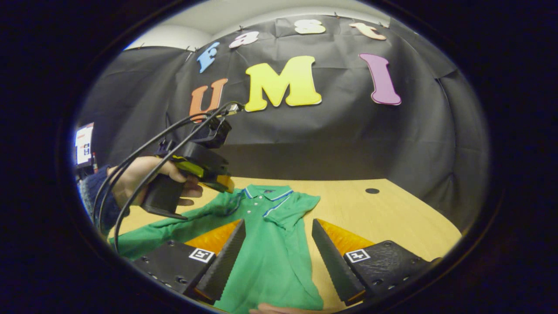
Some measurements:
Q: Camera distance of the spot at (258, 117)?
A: approximately 59 centimetres
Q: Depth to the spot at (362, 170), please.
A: approximately 54 centimetres
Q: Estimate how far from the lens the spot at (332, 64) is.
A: approximately 46 centimetres
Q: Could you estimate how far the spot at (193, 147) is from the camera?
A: approximately 16 centimetres
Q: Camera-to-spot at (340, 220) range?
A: approximately 29 centimetres
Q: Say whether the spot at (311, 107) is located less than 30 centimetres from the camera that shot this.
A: no
